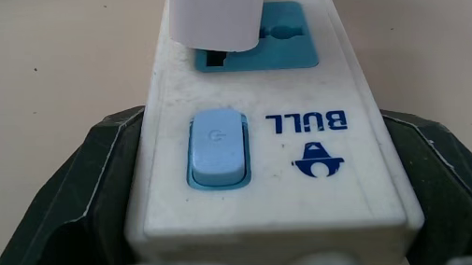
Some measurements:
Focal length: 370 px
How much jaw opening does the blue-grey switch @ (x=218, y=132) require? ~0.4 inches
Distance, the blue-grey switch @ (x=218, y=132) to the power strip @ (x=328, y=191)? ~0.9 inches
